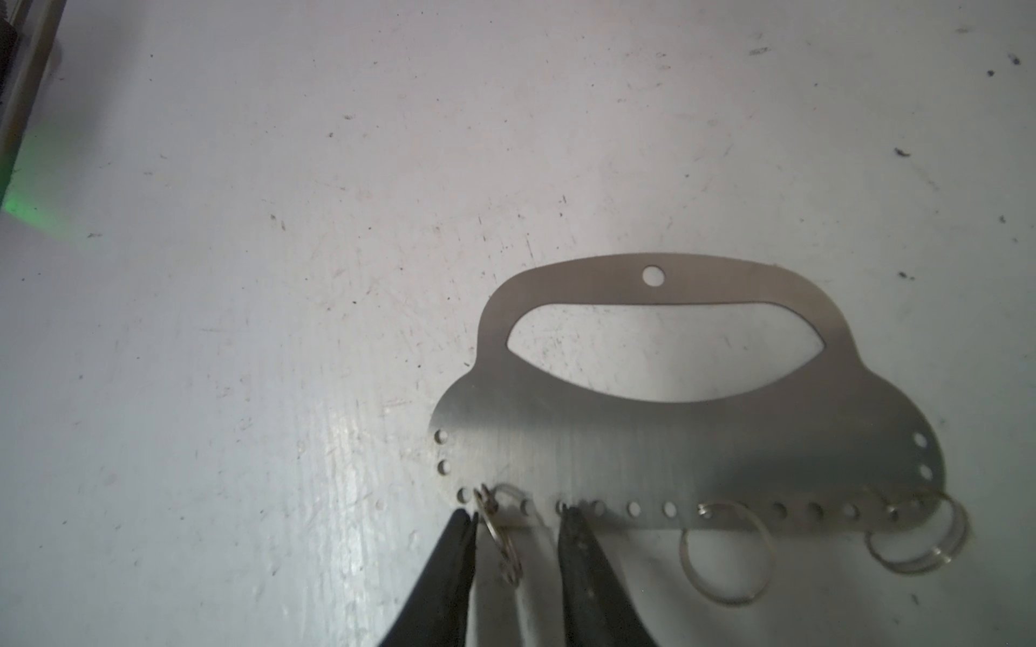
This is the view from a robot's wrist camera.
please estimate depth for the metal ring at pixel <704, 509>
roughly 0.105 metres
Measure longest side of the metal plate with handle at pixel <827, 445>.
roughly 0.143 metres
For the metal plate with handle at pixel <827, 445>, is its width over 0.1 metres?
no
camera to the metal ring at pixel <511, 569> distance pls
roughly 0.101 metres
